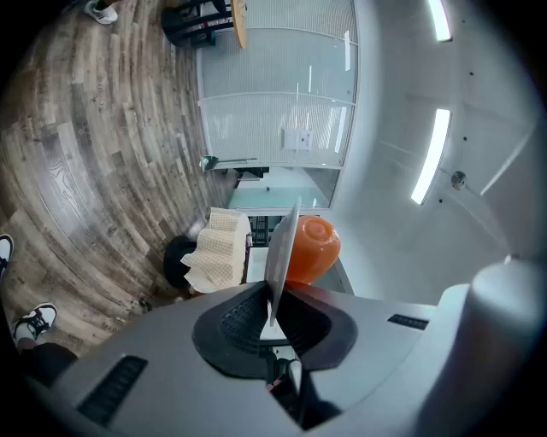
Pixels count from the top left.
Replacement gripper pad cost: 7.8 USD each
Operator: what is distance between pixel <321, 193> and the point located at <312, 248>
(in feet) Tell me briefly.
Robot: It comes to 10.2 feet.
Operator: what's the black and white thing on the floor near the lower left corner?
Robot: A sneaker
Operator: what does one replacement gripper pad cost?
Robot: One replacement gripper pad costs 7.8 USD.
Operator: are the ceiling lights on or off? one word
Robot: On
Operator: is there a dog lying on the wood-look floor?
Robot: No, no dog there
